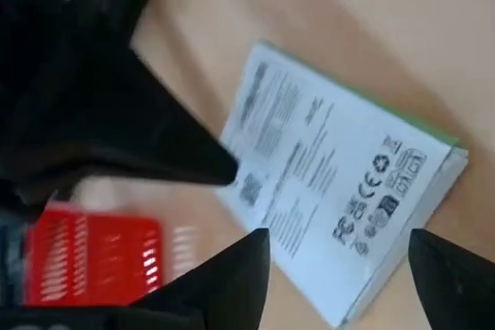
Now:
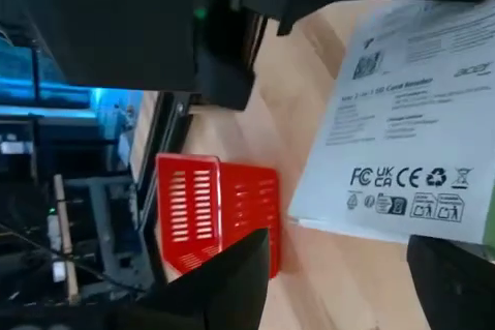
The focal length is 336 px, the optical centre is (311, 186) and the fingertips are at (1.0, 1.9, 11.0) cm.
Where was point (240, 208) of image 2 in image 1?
[115, 261]
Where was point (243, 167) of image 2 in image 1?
[127, 218]
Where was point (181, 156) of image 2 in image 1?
[66, 206]
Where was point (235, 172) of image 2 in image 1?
[116, 223]
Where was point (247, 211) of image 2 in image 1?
[124, 265]
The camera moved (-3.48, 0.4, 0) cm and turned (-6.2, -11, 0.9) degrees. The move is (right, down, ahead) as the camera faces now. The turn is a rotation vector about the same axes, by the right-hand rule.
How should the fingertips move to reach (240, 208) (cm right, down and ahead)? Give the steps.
Same point in image 1: (115, 261)
Lens distortion: small
Without the rotation = (115, 261) rotated by (6.2, 11, -0.9) degrees = (197, 221)
Shift in x = 197 - 240 = -43 px
Pixels from centre = 197 - 311 = -114 px
Depth = (focal length * move right - pixels from centre * move ahead) / shift = (336 * (-3.48) - (-114) * 0) / (-43) = (-1169.28 - 0) / (-43) = -1169.28 / (-43) = 27.2 cm
Right of the camera = (x - centre x) * depth / focal length = (240 - 311) * 27.2 / 336 = -5.7 cm
Down from the camera = (y - centre y) * depth / focal length = (208 - 186) * 27.2 / 336 = 1.8 cm
Offset = (right, down, depth) - fingertips = (-5.7, 1.8, 27.2) - (1.0, 1.9, 11.0) = (-6.7, -0.1, 16.2) cm
Would closing now pinch that exact spot? no
